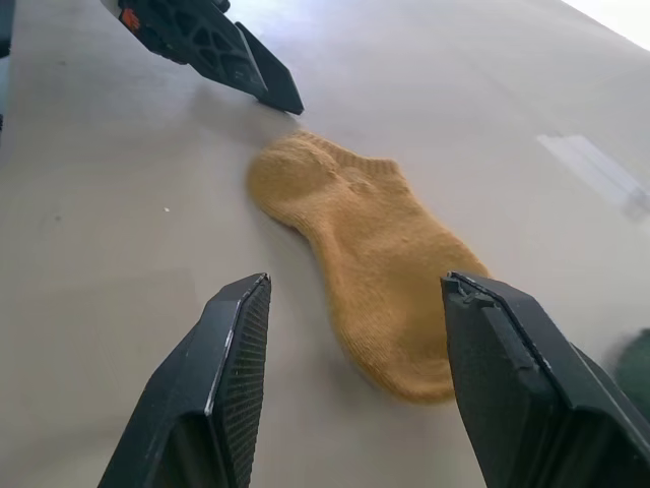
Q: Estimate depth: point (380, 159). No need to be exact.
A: 24 cm
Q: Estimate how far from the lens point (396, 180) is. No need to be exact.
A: 23 cm
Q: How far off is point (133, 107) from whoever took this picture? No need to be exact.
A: 24 cm
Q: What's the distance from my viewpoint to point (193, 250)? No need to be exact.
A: 18 cm
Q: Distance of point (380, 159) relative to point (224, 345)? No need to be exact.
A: 19 cm
